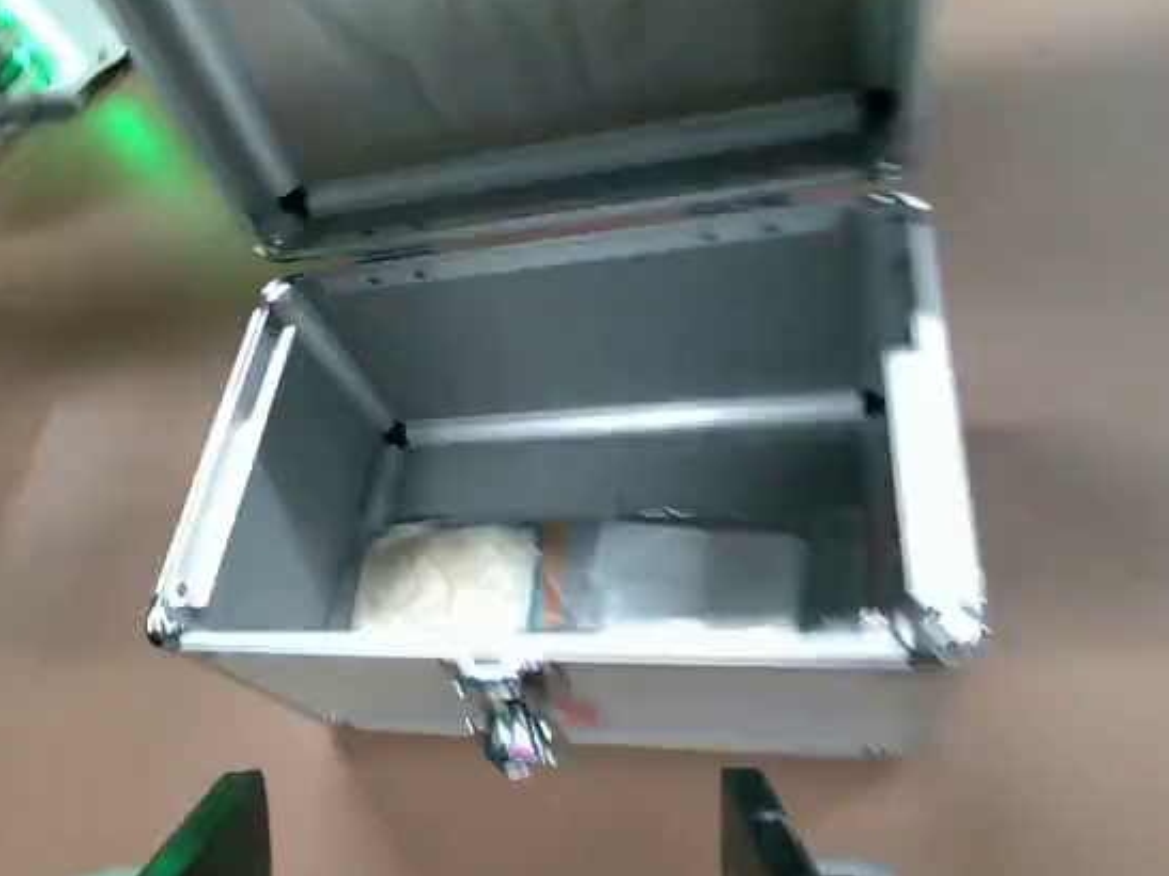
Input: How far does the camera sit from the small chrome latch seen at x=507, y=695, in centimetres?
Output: ~23 cm
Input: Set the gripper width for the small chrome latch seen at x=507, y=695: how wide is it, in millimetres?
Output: ~26 mm
